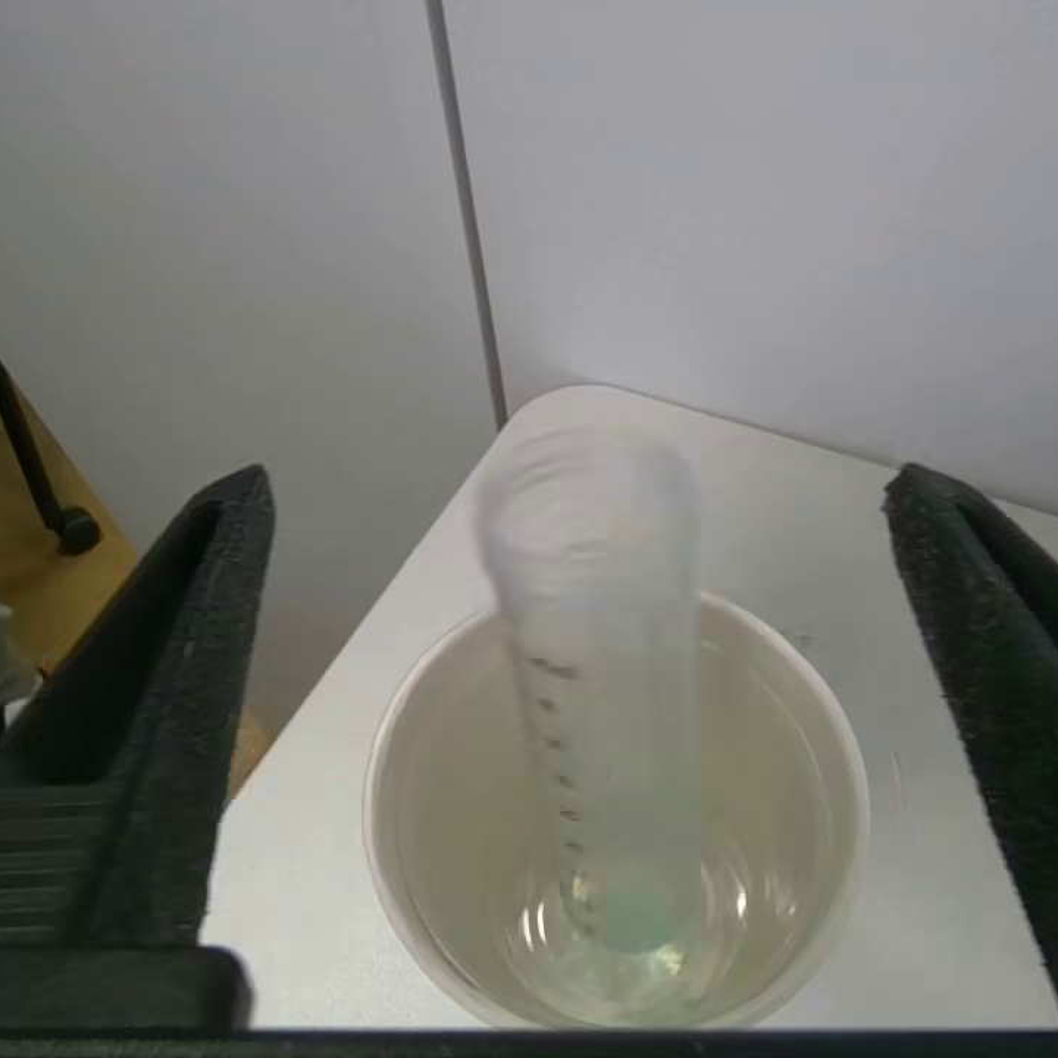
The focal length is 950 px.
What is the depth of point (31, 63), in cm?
40.5
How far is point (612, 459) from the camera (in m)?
0.311
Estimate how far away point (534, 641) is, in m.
0.192
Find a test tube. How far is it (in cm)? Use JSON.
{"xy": [588, 497], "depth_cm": 29.7}
